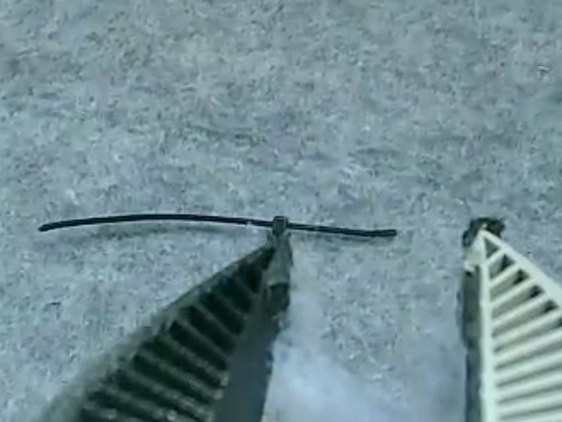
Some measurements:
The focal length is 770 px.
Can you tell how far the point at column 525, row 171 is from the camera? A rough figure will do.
22 centimetres.

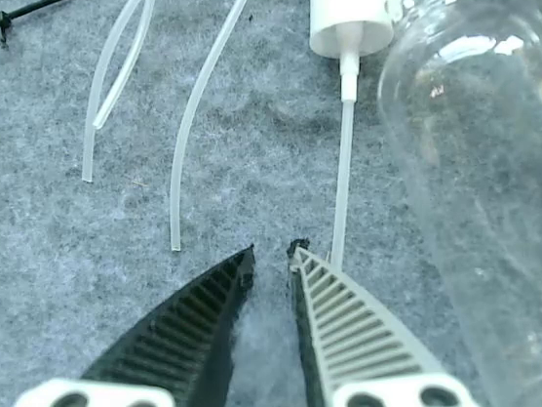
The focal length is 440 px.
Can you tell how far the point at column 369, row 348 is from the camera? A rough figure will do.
9 centimetres.

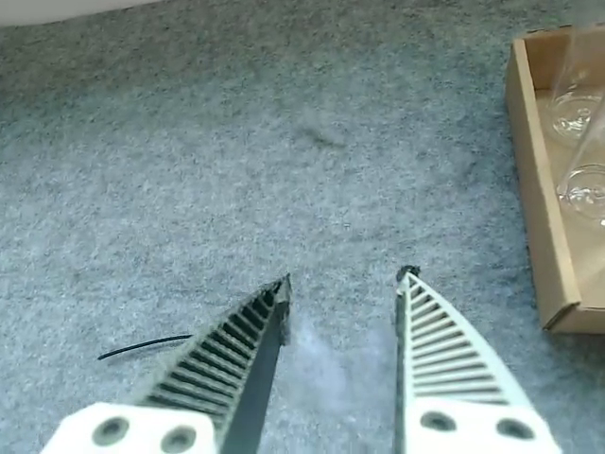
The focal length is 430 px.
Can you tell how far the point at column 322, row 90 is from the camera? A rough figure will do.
30 centimetres.

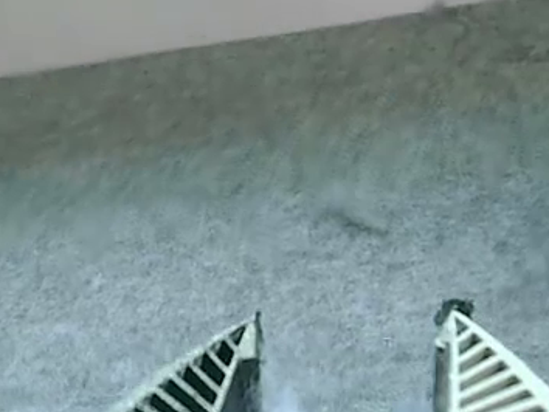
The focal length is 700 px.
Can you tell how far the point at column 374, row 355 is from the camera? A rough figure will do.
27 centimetres.

